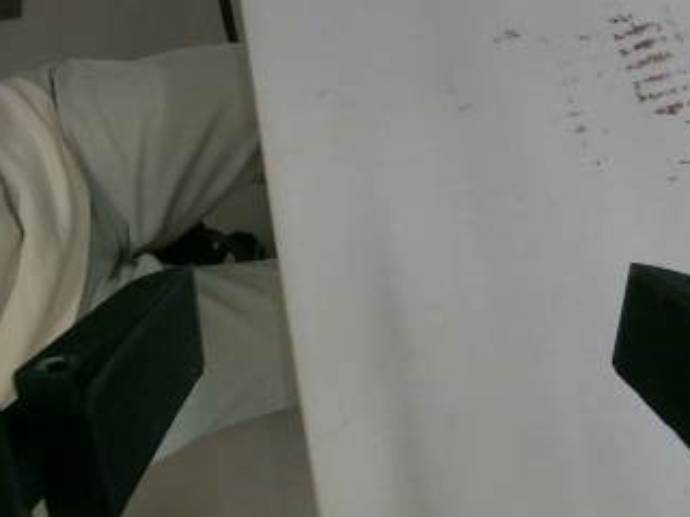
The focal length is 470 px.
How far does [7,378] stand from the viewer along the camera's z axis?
13.20 inches

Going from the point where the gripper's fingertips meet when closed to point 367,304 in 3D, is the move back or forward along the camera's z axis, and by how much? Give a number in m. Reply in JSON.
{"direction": "forward", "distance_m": 0.138}

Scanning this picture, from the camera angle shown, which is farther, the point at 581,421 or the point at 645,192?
the point at 645,192

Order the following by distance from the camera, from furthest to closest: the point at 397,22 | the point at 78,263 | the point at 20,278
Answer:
1. the point at 78,263
2. the point at 20,278
3. the point at 397,22

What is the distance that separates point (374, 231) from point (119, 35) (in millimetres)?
1072

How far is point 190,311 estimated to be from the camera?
0.09 m

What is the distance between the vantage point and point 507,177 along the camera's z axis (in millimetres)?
259

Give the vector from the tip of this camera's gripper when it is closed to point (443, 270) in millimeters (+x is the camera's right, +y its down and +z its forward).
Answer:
(40, 0, 139)

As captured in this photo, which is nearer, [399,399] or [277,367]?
[399,399]

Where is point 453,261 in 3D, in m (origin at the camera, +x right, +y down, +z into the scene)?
(0.059, 0.002, 0.251)

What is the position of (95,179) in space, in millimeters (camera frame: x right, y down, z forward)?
(-218, -69, 418)

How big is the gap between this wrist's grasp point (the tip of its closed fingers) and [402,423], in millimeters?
145

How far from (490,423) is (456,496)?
3.8 centimetres

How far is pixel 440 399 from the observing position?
0.770ft

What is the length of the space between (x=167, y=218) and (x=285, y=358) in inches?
7.54

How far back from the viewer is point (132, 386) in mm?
70

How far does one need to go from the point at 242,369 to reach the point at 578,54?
1.051 feet

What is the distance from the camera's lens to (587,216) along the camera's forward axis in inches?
9.85

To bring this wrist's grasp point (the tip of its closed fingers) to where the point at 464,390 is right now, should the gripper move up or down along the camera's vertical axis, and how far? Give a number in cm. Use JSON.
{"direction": "down", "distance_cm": 6.1}

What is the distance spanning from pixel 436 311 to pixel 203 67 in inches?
13.42

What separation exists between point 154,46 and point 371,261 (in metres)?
1.02

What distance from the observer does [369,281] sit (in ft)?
0.83

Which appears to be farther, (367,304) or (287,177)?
(287,177)

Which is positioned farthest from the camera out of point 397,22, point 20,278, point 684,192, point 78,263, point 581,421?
point 78,263

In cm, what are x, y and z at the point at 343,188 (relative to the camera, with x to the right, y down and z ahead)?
(0.0, -4.0, 26.7)

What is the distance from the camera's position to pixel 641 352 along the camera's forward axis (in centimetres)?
8.6

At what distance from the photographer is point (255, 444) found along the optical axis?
2.909 feet
